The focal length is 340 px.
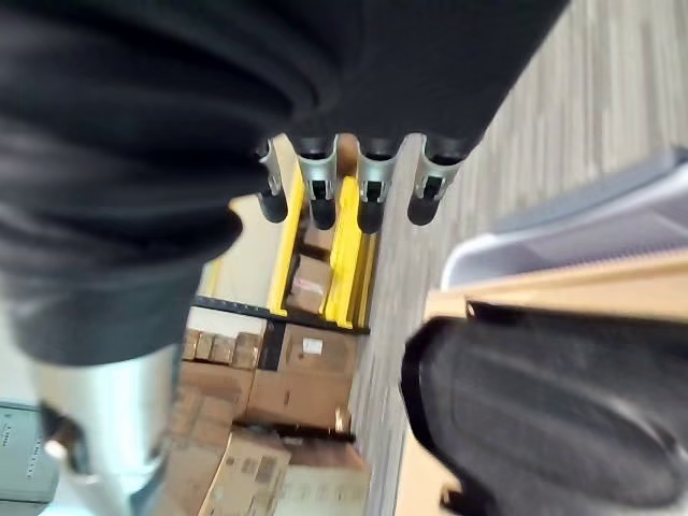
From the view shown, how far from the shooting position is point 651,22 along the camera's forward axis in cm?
76.1

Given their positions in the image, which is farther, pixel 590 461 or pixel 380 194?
pixel 590 461

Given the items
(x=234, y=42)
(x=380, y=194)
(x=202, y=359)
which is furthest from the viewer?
(x=202, y=359)

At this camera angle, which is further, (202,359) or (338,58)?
(202,359)

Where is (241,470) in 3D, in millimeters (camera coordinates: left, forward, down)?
(315, 1279, 721)

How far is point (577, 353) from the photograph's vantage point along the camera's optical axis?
0.270m

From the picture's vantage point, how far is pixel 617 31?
841 millimetres

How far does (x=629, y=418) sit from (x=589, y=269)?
0.377 ft

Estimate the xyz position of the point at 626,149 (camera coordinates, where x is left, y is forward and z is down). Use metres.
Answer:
(-0.700, 0.794, -0.295)

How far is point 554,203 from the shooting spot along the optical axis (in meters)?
0.376

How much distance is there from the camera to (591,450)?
0.815 feet

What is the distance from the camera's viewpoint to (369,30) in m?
0.062

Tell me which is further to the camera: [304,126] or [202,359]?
[202,359]

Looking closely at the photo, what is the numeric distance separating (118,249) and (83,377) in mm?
46

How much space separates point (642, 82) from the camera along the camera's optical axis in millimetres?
775

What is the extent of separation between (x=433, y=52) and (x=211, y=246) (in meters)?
0.060

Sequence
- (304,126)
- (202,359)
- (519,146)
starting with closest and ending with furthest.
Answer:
(304,126) < (519,146) < (202,359)

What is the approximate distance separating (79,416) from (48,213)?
2.23 inches

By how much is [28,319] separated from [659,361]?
31.7 cm

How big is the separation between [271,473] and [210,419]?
13.68 inches

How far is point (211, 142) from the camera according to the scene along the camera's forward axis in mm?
62

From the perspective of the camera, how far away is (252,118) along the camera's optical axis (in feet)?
0.206

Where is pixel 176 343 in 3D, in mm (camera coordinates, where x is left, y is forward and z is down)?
(45, 104, 20)
